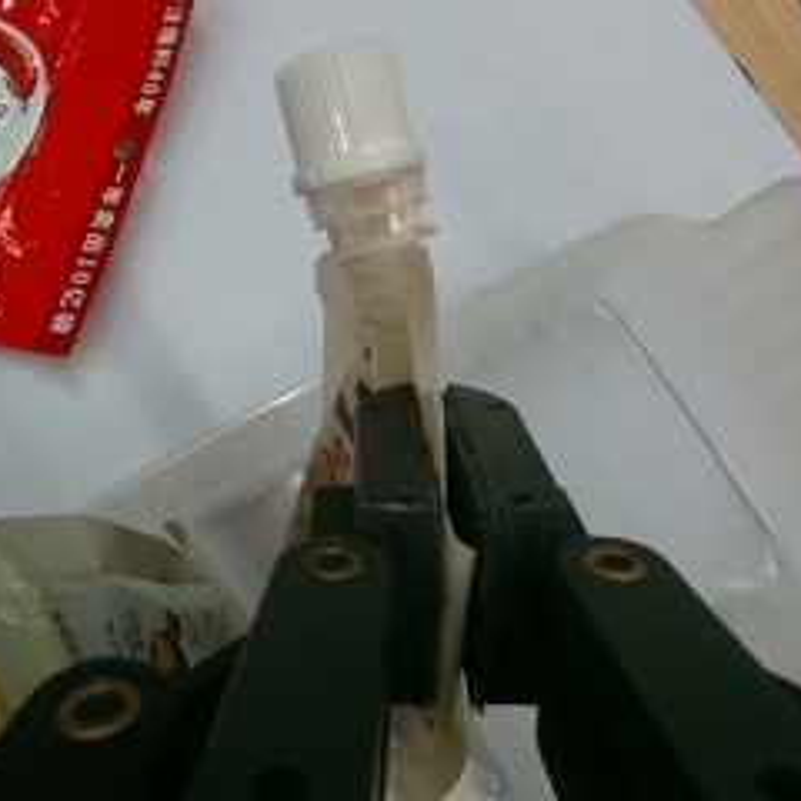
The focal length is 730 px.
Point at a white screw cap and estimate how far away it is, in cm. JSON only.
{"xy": [338, 85], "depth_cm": 9.4}
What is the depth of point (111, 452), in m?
0.231
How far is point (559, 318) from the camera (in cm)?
27.5
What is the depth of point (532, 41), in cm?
31.2
